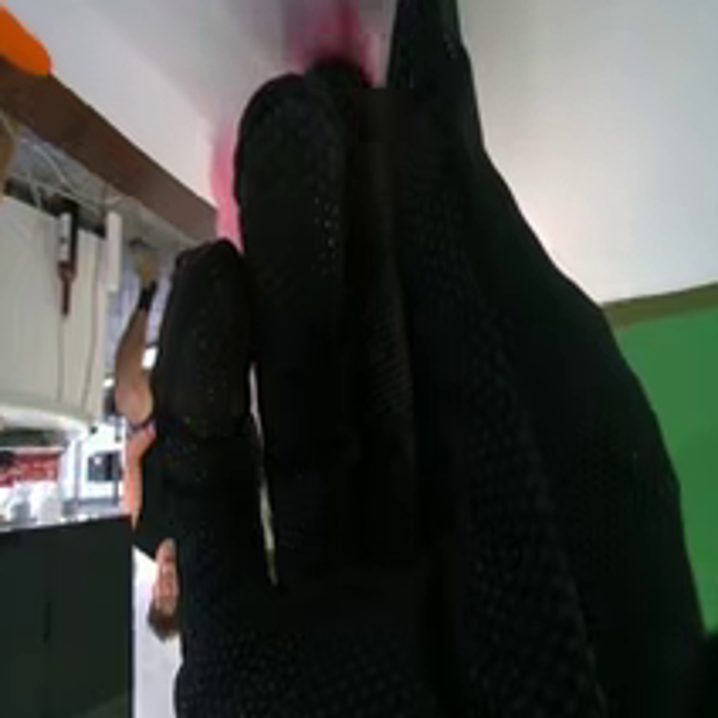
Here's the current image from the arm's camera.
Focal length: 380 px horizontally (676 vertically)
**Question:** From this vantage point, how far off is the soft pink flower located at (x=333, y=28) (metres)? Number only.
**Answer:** 0.105

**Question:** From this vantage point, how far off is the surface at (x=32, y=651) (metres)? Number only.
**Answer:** 0.510

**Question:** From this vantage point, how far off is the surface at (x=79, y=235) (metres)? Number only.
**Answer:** 1.775

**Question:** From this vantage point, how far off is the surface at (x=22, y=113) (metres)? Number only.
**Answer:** 0.124

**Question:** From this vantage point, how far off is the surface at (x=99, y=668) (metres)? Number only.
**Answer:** 0.565

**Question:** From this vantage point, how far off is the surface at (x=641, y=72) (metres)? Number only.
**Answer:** 0.127

